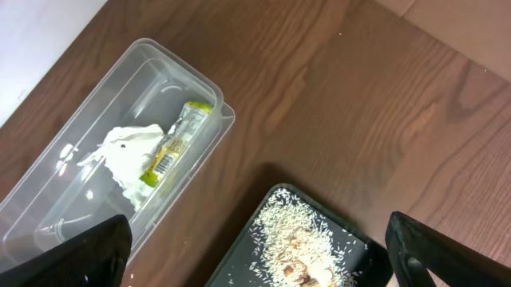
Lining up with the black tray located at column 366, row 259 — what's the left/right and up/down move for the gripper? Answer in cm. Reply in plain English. The offset is 15.8 cm right and 22.9 cm down.
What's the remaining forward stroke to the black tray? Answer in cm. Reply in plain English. Approximately 19.0 cm.
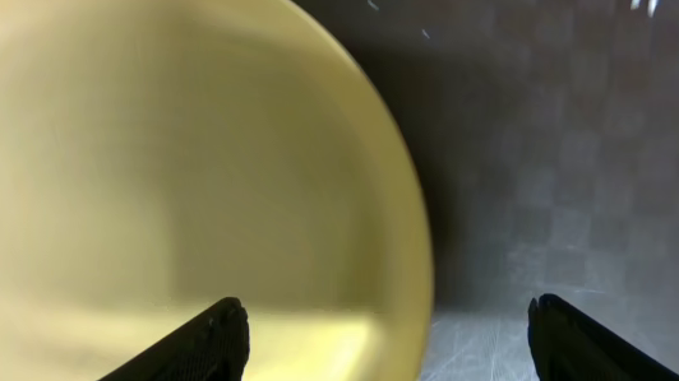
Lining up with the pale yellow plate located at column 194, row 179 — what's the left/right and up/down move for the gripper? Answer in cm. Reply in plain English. The offset is 6.0 cm left and 1.2 cm up.
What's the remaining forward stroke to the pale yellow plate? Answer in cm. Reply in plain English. Approximately 4.7 cm.
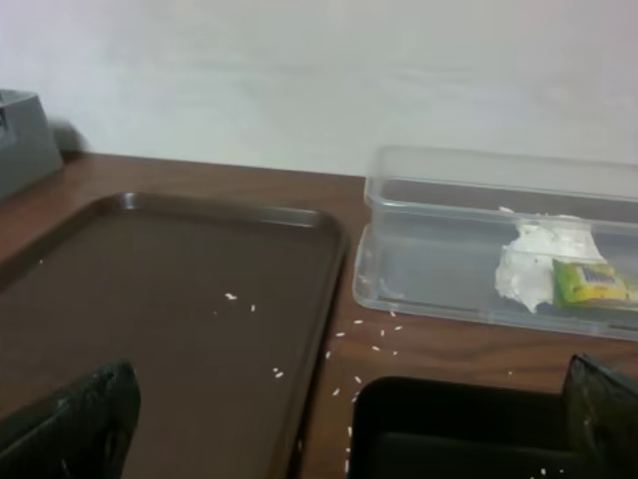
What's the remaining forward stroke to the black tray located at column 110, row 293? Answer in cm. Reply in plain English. Approximately 24.8 cm.
